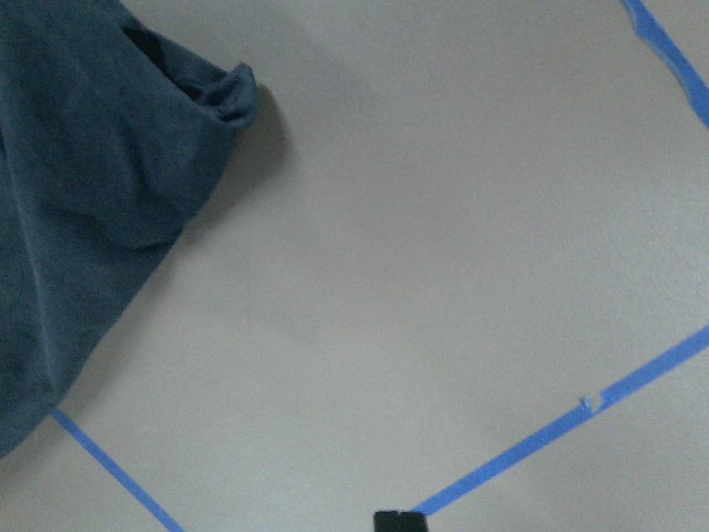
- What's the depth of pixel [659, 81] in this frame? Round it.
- Roughly 23 cm.
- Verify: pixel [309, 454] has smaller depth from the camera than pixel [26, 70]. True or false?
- False.
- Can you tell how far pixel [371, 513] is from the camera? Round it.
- Roughly 32 cm.
